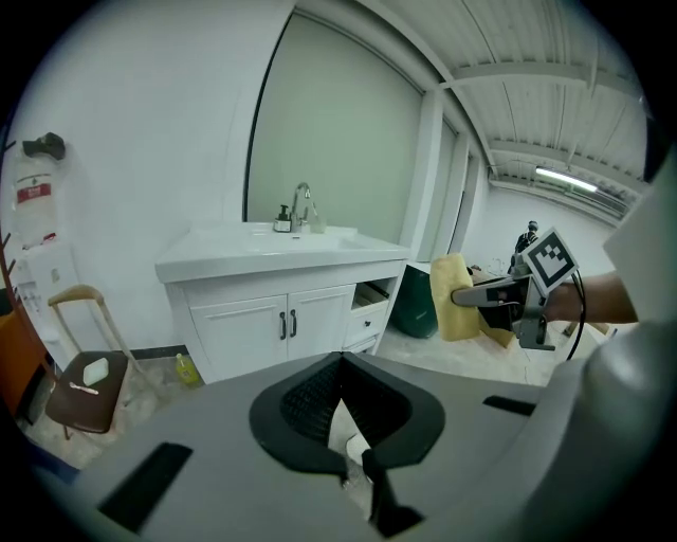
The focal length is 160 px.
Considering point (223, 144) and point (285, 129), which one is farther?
point (285, 129)

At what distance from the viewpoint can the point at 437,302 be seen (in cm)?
25.6

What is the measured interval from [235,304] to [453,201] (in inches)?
120.45

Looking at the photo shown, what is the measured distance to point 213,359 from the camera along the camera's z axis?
16.36 inches

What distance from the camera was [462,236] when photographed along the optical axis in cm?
282.1

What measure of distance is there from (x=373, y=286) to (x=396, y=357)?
62.6 cm

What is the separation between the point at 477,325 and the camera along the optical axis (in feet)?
0.682

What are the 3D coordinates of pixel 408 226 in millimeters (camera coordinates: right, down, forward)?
(804, -527, 1723)

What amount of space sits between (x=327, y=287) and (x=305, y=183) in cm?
51.7

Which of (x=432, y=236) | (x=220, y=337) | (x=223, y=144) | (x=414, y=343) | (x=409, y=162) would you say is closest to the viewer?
(x=220, y=337)

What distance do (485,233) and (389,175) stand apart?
4.140 metres

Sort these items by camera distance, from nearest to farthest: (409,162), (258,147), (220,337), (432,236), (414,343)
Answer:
(220,337) → (258,147) → (414,343) → (409,162) → (432,236)

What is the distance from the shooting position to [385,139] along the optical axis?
1.193 m

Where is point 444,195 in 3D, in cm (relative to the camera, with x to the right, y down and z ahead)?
(171.2, -123.9, 217.3)

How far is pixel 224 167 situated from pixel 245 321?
2.426 feet

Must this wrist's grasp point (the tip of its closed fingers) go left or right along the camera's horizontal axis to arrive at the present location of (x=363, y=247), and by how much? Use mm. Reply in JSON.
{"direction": "right", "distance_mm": 110}

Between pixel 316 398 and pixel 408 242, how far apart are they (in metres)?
1.911

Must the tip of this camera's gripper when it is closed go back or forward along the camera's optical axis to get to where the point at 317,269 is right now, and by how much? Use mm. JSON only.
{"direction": "forward", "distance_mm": 428}

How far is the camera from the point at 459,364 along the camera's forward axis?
3.467 ft

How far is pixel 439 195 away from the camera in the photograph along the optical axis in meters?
2.058

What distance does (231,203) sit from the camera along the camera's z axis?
692 millimetres

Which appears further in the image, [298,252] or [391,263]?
[391,263]

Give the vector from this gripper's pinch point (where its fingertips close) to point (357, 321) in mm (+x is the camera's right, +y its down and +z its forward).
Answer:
(81, 199, 673)

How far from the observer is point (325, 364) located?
0.087 meters

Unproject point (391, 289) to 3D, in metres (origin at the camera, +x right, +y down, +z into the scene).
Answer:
(0.303, 0.104, 0.890)

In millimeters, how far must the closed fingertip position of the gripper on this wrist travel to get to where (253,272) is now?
362

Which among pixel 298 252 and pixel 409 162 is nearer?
pixel 298 252
